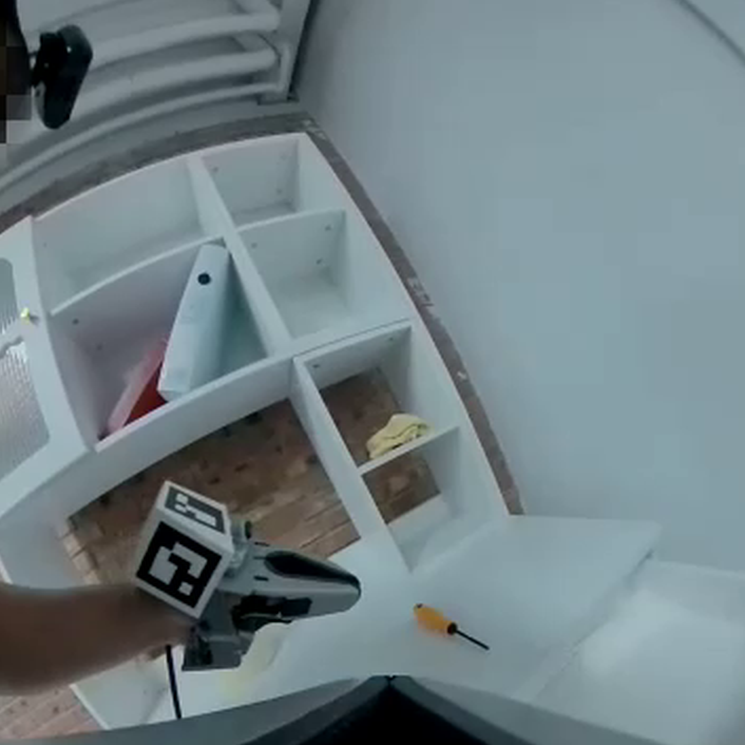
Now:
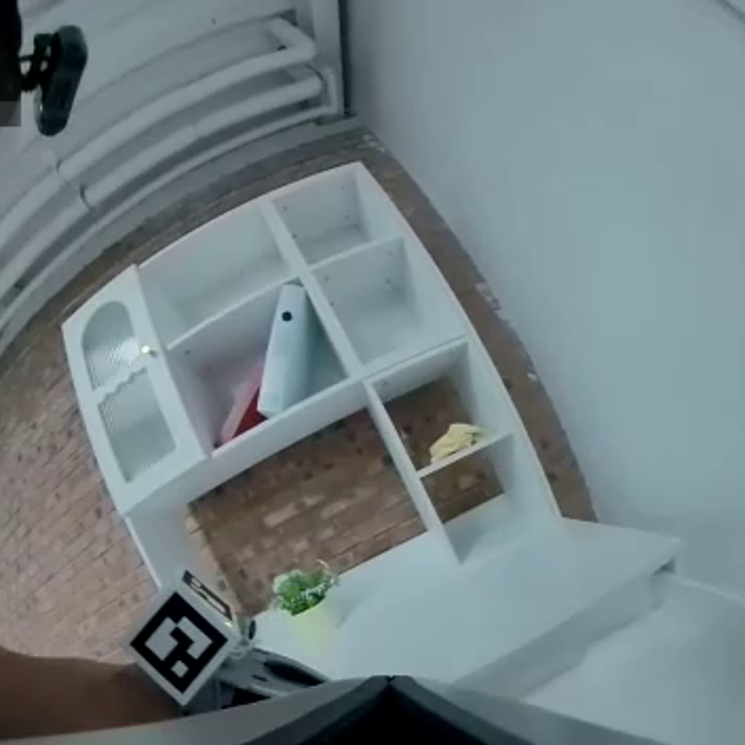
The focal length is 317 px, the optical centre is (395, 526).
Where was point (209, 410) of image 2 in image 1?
[96, 394]
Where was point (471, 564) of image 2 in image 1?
[423, 569]
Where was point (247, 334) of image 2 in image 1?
[151, 303]
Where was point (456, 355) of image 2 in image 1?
[396, 340]
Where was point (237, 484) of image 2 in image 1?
[127, 491]
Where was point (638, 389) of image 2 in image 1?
[579, 384]
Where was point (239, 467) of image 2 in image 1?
[131, 470]
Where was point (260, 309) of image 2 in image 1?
[171, 271]
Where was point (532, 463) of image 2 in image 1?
[479, 458]
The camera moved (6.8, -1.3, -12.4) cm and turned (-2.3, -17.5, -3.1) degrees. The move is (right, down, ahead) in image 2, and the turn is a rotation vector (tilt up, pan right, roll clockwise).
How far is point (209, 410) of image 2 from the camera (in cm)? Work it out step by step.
Match in image 1: (96, 394)
Lens distortion: too large to triangulate
Estimated depth ≈ 79.7 cm
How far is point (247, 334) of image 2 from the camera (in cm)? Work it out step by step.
Match in image 1: (151, 303)
Lens distortion: too large to triangulate
Estimated depth ≈ 76.5 cm
